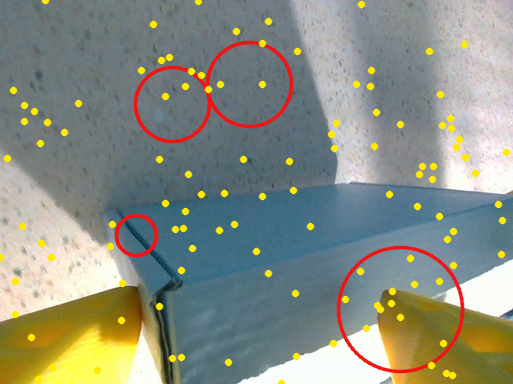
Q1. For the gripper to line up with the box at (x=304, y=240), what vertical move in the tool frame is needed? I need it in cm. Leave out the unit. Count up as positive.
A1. 0.9

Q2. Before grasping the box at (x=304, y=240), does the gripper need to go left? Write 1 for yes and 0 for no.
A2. 0

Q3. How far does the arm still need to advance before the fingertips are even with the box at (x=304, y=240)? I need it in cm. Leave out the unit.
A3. 2.1

